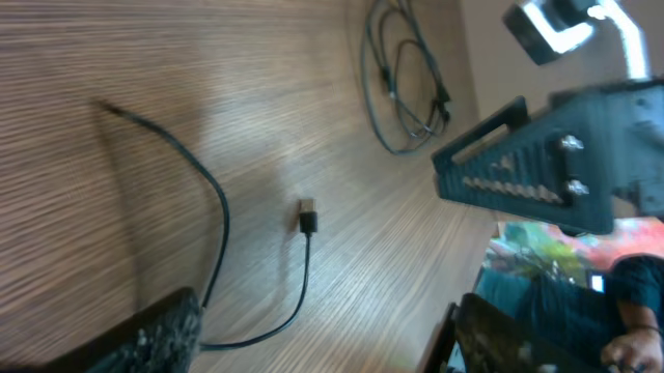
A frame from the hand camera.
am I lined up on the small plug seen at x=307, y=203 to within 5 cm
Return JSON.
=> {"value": false}
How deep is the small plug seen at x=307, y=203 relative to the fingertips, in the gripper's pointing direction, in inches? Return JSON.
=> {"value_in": 7.0}
